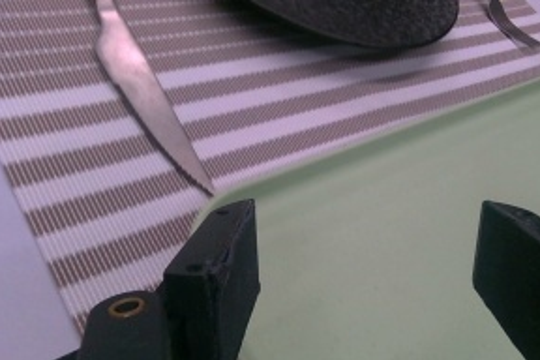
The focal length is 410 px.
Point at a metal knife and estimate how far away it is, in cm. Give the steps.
Position in the image: (120, 55)
Edge pixels: (133, 110), (164, 92)
Apparent size = sqrt((164 - 133)**2 + (110 - 92)**2) = 36 px
Actual size ~ 1.8 cm
Distance from the camera = focal length * actual size / apparent size = 410 * 1.8 / 36 = 20.5 cm
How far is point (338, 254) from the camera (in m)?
0.182
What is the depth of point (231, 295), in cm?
7.9
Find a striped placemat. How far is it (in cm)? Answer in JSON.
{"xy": [280, 94], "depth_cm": 22.4}
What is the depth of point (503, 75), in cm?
31.6
